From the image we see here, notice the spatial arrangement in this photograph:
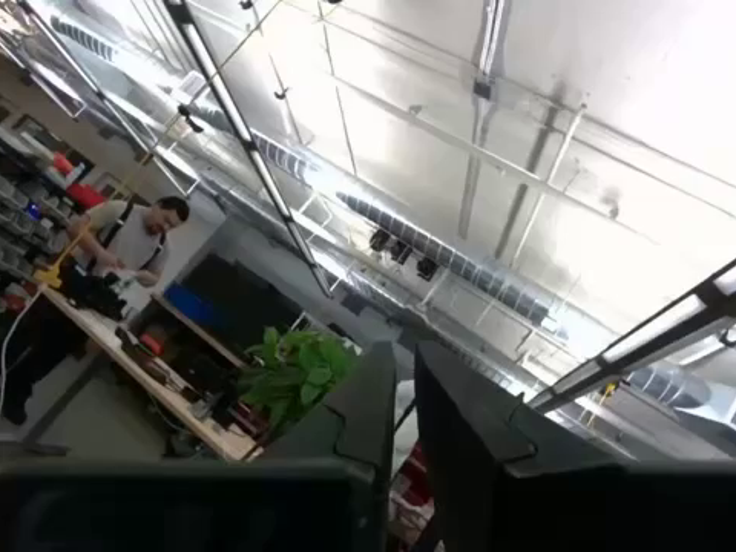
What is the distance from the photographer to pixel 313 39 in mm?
3372

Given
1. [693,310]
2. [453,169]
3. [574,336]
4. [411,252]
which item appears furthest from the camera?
[411,252]

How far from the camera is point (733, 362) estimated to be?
3.537 metres

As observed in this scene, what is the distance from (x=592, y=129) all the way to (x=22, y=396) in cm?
346.4

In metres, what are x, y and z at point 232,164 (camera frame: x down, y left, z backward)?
(-1.171, 1.431, -5.222)

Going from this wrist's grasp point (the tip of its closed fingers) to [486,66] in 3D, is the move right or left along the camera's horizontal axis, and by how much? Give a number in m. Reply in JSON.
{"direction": "right", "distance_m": 0.625}

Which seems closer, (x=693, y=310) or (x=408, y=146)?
(x=693, y=310)

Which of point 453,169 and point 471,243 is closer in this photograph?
point 453,169

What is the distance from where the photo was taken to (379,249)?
514.8cm

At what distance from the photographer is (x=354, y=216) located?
5.069 meters

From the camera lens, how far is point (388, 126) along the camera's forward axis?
3681mm

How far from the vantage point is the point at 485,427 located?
68mm

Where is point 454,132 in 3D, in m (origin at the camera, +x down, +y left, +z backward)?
(-0.943, -0.569, -3.277)

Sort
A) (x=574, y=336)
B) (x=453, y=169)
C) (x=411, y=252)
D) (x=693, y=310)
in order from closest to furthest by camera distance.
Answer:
(x=693, y=310) → (x=453, y=169) → (x=574, y=336) → (x=411, y=252)

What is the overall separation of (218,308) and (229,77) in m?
2.265

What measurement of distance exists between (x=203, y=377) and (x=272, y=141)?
2.359 meters

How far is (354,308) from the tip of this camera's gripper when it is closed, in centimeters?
539.3

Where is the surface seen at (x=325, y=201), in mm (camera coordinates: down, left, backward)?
(-765, 436, -5123)

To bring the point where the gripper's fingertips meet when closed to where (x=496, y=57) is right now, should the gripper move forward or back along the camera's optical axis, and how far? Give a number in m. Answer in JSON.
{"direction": "forward", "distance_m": 2.514}

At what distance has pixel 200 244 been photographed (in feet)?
18.138

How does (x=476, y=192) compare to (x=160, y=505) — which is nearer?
(x=160, y=505)

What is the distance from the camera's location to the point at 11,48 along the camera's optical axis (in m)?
5.120

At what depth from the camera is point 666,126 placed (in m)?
2.347

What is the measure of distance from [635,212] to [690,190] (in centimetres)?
37.0

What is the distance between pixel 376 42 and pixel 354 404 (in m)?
3.309

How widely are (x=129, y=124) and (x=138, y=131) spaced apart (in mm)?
123

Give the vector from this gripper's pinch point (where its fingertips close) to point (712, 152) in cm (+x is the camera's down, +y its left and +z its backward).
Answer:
(-59.7, -159.9, -220.7)
